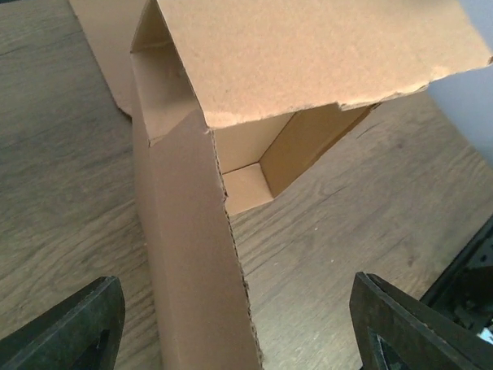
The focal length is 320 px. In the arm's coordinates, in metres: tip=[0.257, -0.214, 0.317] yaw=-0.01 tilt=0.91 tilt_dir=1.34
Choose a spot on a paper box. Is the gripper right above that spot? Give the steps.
Paper box: pixel (253, 79)
Spot straight below the gripper: (234, 295)
Error right in the image ≈ 0.004 m
Error up in the image ≈ 0.076 m
Image right, in the arm's axes = (cos(yaw), sin(yaw)) = (cos(-0.01), sin(-0.01)) = (1.000, -0.010)
Image up, in the arm's axes = (-sin(yaw), cos(yaw)) = (0.010, 1.000)
Move = error right * image right + error up * image up = 0.004 * (1.000, -0.010) + 0.076 * (0.010, 1.000) = (0.005, 0.076) m
Goal = tip + move = (0.257, -0.214) + (0.005, 0.076) = (0.262, -0.138) m
Distance to move = sqrt(0.005^2 + 0.076^2) = 0.076 m
Lined up (within 0.02 m)? 0.076 >= 0.02, so no
